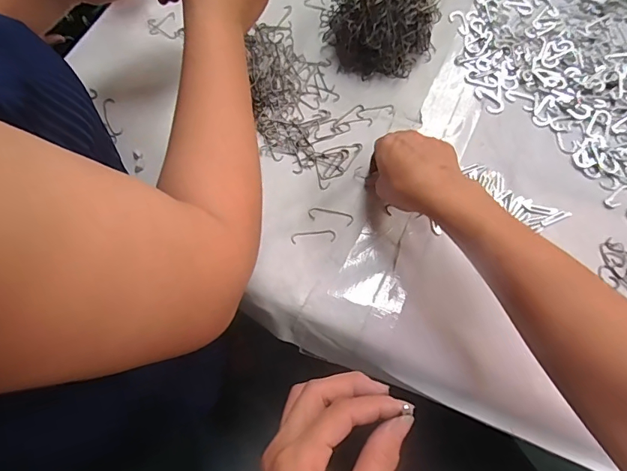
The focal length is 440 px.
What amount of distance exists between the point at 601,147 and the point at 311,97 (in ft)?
1.020

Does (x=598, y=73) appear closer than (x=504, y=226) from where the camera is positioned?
No

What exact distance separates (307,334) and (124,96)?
0.336 metres

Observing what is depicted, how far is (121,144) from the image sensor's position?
471 mm

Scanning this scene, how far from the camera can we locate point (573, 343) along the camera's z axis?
0.270m

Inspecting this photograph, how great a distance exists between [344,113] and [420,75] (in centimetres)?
10.2

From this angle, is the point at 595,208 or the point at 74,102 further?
the point at 595,208

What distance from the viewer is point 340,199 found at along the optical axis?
446mm

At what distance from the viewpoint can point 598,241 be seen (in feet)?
1.389

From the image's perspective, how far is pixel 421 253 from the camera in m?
0.423

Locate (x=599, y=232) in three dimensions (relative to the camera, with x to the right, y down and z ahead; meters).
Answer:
(0.278, -0.003, 0.426)

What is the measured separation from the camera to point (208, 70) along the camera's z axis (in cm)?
32.0

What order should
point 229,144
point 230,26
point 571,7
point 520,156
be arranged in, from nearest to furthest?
point 229,144, point 230,26, point 520,156, point 571,7

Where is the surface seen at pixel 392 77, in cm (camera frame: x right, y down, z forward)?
(9.0, -18.0, 50.0)

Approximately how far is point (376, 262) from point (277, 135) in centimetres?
17.6

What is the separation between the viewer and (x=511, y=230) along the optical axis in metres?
0.306

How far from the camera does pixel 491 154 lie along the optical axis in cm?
46.1

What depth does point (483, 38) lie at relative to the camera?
1.688 feet

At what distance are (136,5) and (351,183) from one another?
372mm

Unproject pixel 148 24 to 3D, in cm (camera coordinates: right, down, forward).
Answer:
(-20.5, -26.2, 54.5)

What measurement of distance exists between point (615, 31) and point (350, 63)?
0.312m

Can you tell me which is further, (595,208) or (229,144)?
(595,208)

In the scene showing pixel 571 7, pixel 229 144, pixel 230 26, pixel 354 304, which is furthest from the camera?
pixel 571 7
